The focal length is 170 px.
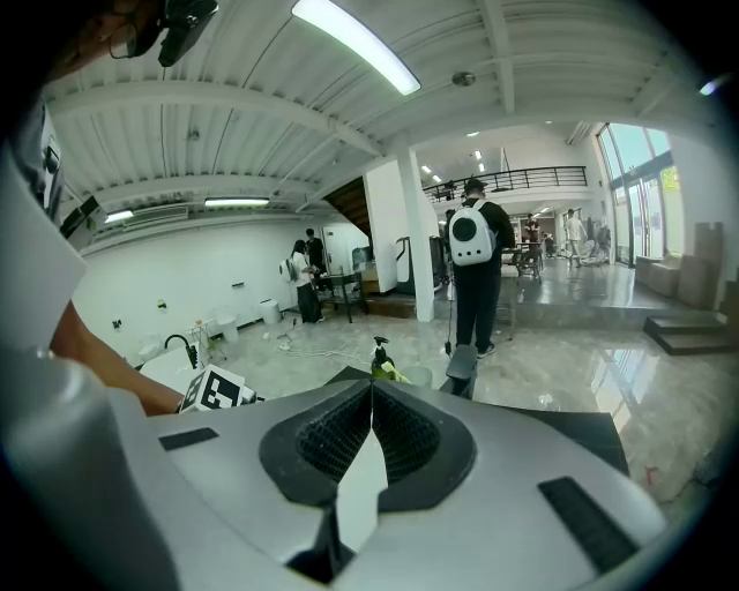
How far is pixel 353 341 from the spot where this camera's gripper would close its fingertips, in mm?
2434

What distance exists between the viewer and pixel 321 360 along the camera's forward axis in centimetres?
207.3

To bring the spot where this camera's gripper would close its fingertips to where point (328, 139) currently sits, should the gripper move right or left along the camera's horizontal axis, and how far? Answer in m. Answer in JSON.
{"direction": "left", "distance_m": 0.505}

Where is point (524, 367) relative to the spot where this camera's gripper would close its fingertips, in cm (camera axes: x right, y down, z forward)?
(149.4, 64.3, 117.3)

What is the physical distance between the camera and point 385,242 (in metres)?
3.190

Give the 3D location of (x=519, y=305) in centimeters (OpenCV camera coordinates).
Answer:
(200.6, 13.5, 193.1)

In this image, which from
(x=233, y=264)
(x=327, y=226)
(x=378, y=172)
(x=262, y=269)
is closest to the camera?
(x=378, y=172)

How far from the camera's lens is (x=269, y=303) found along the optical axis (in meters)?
3.870

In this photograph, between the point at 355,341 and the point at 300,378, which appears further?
the point at 355,341

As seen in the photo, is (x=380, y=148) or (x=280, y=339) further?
(x=280, y=339)

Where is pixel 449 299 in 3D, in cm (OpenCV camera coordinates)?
(123.2, 6.6, 255.9)

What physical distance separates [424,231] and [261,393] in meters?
2.877

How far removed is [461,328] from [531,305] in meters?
1.249

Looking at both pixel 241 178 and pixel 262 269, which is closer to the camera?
pixel 241 178

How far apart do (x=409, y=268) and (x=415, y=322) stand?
96.0 centimetres

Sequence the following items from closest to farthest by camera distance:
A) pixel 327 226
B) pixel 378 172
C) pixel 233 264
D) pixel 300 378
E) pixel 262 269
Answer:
pixel 300 378 < pixel 378 172 < pixel 233 264 < pixel 262 269 < pixel 327 226

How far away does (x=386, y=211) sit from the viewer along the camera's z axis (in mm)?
3138

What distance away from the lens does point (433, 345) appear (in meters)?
2.003

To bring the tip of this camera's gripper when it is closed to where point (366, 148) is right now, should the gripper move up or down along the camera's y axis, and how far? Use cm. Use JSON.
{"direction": "up", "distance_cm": 213.5}

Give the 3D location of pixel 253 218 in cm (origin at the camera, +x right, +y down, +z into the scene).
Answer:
(-273.1, -179.7, 345.7)

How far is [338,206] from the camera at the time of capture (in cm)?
413.4

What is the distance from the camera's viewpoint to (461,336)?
1.646 meters

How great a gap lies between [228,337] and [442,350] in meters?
3.857

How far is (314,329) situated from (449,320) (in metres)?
2.327

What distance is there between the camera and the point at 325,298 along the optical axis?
3832 mm

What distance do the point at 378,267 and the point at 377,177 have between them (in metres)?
1.718

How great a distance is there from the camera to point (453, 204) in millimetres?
6277
